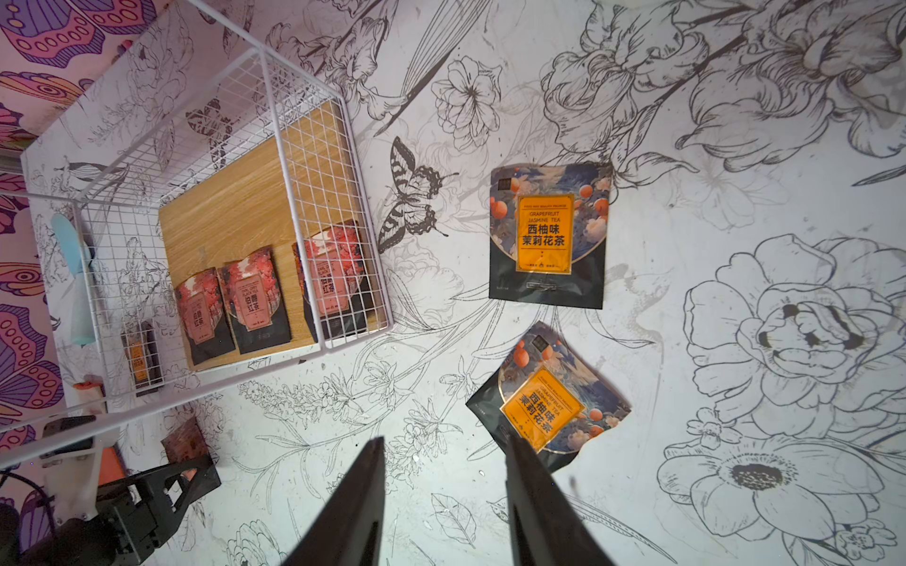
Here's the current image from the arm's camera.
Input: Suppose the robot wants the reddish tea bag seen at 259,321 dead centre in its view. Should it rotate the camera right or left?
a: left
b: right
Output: a: left
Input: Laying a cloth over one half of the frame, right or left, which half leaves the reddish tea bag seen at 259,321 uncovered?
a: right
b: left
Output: a: right
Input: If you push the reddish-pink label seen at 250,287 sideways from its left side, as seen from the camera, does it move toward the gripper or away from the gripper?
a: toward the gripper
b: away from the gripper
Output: a: toward the gripper
